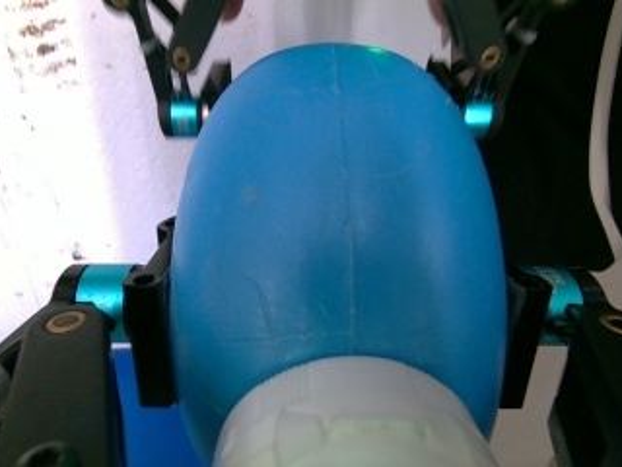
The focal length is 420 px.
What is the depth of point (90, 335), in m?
0.07
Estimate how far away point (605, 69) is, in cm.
33.1
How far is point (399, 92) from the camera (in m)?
0.08
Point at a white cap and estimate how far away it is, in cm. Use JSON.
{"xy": [350, 411], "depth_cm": 5.4}
